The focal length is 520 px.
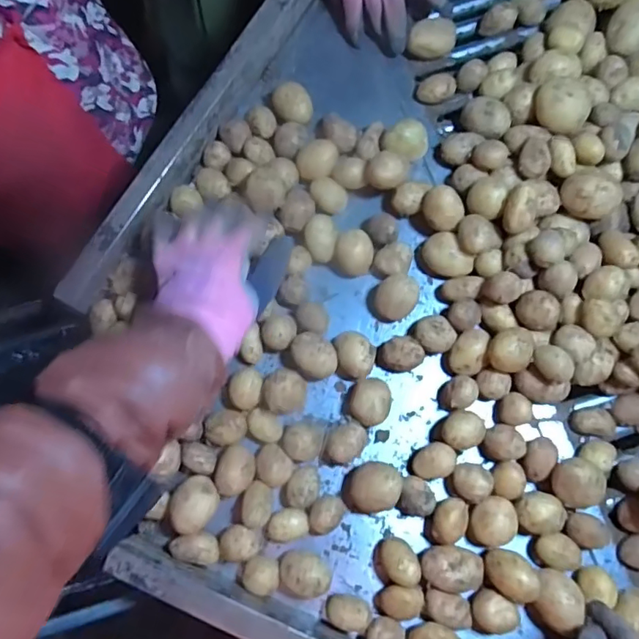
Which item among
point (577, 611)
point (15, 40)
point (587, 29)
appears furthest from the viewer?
point (587, 29)

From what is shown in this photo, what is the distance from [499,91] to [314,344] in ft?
1.164

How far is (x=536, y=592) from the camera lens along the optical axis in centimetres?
44.7

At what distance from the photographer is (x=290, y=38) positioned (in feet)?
2.157

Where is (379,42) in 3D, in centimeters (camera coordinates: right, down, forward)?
(7.3, -33.9, 64.1)

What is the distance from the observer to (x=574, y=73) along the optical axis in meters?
0.563

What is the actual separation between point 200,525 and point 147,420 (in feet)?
0.513

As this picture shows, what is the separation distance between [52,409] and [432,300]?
1.245 ft

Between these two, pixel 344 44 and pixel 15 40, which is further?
pixel 344 44

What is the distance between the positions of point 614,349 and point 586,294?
58 mm

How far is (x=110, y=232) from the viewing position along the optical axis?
54.9 centimetres

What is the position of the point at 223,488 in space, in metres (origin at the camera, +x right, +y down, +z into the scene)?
(-0.090, 0.158, 0.492)

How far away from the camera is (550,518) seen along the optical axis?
0.473 meters

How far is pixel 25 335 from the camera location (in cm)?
59.8

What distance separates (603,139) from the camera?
1.759 ft

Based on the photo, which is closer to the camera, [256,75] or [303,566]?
[303,566]

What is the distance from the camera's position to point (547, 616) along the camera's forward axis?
1.495 feet

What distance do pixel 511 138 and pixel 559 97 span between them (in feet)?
0.188

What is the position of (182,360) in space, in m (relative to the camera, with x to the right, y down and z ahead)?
(-0.102, 0.031, 0.393)

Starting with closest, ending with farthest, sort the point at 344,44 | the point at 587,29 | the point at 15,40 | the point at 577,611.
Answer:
the point at 577,611 → the point at 15,40 → the point at 587,29 → the point at 344,44

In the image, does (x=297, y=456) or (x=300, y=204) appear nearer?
(x=297, y=456)

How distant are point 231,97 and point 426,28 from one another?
23.9 centimetres

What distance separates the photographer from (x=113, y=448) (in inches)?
13.92
